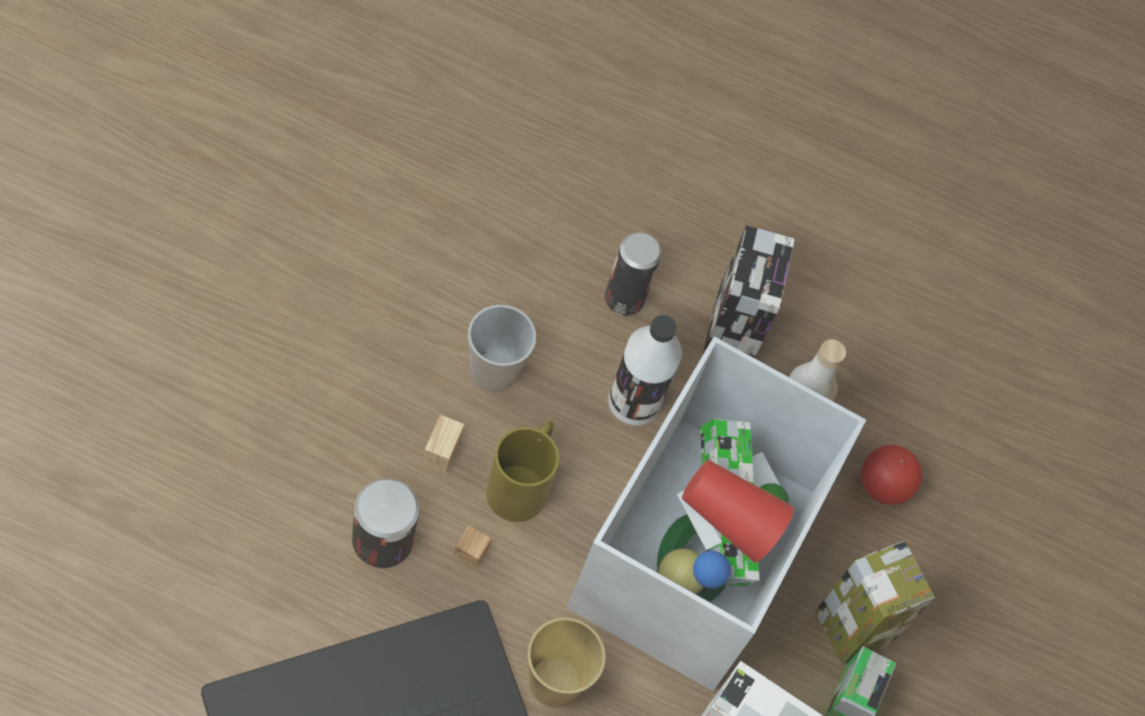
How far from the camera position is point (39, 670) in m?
2.10

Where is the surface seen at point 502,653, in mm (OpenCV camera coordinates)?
(-82, 347, 2170)

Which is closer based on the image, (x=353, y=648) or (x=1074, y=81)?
(x=353, y=648)

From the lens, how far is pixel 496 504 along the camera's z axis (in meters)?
2.24

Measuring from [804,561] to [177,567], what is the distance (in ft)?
2.49

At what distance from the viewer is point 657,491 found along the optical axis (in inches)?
90.53

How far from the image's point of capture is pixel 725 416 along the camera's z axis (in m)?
2.29

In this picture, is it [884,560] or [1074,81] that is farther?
[1074,81]

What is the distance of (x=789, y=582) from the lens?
2273mm

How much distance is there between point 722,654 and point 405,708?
36.8 centimetres

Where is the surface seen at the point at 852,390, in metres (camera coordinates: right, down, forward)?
(0.365, 0.042, 2.405)

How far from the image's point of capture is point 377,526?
6.937 feet

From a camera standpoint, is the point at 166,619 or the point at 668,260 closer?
the point at 166,619

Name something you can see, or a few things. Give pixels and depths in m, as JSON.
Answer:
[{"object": "cube", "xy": [472, 546], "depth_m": 2.203}, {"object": "mug", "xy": [522, 465], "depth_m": 2.285}]

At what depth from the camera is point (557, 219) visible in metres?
2.46

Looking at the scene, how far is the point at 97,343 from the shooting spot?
228.8cm

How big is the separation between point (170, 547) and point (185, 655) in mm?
134

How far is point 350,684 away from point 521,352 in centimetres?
46.6
